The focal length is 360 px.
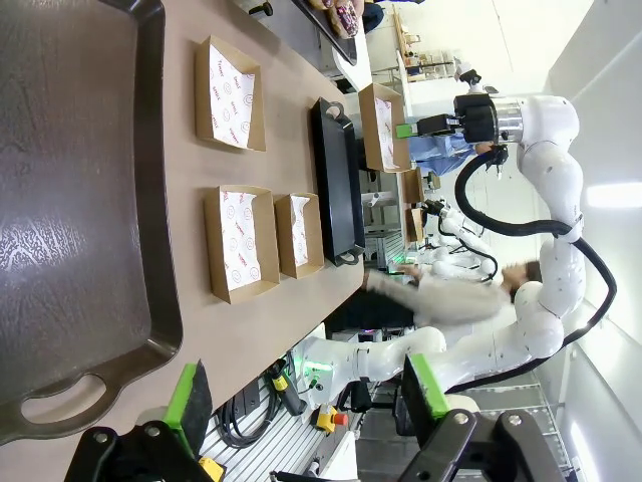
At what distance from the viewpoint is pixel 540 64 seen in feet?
11.188

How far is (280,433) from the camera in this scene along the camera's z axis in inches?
33.68

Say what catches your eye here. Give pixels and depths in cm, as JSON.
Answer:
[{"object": "red stop button", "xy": [338, 418], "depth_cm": 109.5}]

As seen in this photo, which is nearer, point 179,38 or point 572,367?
point 179,38

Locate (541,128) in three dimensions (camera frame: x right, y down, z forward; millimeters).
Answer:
(401, -213, 533)

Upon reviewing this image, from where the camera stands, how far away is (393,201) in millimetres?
2785

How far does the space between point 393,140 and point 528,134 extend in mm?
248

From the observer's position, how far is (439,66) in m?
4.040

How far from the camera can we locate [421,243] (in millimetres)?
2879

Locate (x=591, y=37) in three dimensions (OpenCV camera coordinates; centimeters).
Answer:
(229.9, -174.8, 200.0)

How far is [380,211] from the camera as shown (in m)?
2.980

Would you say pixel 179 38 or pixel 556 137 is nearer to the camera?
pixel 179 38

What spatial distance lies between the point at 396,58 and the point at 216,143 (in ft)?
13.897

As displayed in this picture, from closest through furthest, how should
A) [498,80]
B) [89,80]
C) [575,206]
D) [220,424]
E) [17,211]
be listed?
[17,211] → [89,80] → [575,206] → [220,424] → [498,80]

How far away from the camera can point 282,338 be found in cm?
61.5

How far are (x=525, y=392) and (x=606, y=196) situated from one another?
2.866 meters

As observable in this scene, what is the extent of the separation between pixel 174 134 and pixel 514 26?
4.786 meters

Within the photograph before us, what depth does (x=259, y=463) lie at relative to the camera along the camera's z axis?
74.6cm
